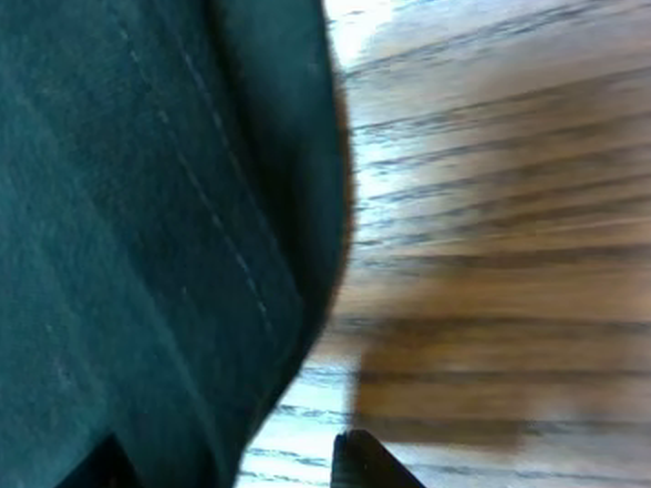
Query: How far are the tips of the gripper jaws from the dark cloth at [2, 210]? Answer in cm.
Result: 6.1
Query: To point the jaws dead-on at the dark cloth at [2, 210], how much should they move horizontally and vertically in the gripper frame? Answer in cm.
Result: left 4.4, up 3.1
